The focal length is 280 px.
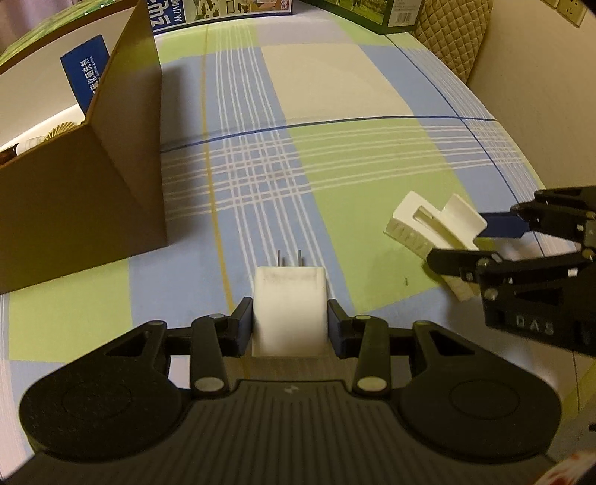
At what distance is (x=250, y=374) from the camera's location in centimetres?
15.3

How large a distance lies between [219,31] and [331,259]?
15.69 inches

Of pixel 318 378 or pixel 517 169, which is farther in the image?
pixel 517 169

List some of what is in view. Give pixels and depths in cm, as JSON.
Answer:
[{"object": "clip", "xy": [428, 223], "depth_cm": 18.2}, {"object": "white plug adapter", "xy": [288, 309], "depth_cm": 14.2}, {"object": "brown cardboard box", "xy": [123, 157], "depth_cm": 12.0}, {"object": "checked tablecloth", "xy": [335, 93], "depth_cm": 27.4}]

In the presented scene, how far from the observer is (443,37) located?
1.744 feet

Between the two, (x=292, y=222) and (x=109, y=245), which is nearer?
(x=109, y=245)

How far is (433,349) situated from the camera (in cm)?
7.1

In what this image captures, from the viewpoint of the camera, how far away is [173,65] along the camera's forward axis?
29.1 cm

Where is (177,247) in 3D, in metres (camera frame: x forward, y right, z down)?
(0.187, -0.081, 0.008)

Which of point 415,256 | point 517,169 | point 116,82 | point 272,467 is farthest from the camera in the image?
point 517,169

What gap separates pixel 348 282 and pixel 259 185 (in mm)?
100

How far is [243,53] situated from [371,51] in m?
0.188

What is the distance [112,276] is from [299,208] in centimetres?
15.0

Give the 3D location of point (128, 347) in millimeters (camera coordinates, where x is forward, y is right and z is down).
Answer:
(75, -53, 36)

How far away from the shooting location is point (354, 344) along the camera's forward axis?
100mm

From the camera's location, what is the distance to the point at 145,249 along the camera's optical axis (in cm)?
17.8

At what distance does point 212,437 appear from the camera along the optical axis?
0.140ft

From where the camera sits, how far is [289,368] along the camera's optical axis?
15.6 centimetres
